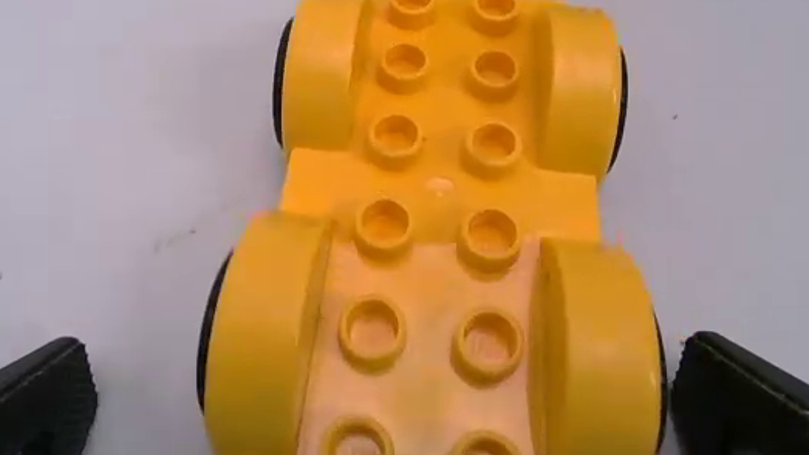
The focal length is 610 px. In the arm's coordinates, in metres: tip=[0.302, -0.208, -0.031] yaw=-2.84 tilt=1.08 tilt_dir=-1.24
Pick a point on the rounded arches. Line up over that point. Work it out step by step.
Rounded arches: pixel (599, 369)
Where the gripper would land: (386, 369)
Gap right in the picture ~ 0.027 m
Gap up in the picture ~ -0.006 m
Picture right, in the arm's axes = (cos(yaw), sin(yaw)) = (cos(-2.84), sin(-2.84)) = (-0.955, -0.297)
Picture up, in the arm's axes = (-sin(yaw), cos(yaw)) = (0.297, -0.955)
Move = gap right * picture right + gap up * picture up = 0.027 * (-0.955, -0.297) + (-0.006) * (0.297, -0.955) = (-0.028, -0.002) m
New position = tip + move = (0.302, -0.208) + (-0.028, -0.002) = (0.274, -0.210) m
Length of the move = sqrt((-0.028)**2 + (-0.002)**2) = 0.028 m
Lined up before the move (within 0.02 m)? 0.028 >= 0.02, so no
